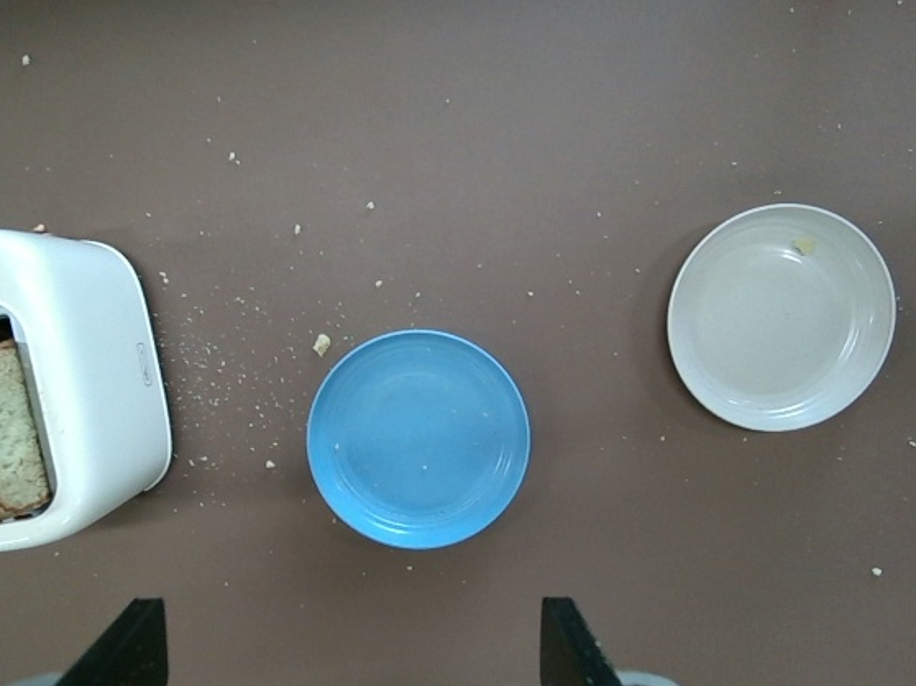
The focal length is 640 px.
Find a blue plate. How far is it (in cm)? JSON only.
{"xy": [417, 429], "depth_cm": 58.3}
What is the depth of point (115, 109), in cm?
56.3
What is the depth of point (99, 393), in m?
0.459
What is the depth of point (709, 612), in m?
0.602
